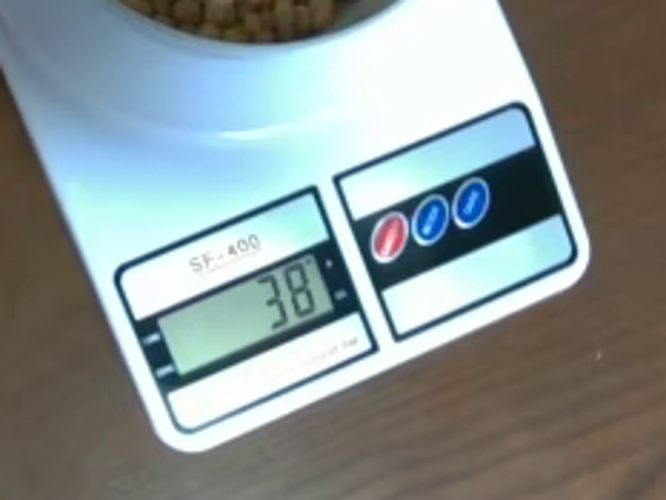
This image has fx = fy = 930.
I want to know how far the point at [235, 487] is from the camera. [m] approx. 0.294 m
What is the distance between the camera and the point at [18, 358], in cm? approx. 28.1 cm
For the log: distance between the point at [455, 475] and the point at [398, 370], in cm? approx. 4.0 cm
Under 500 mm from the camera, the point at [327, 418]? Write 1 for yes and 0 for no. 1
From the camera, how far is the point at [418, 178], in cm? approx. 29.7 cm
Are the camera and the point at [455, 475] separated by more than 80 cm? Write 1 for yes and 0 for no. 0
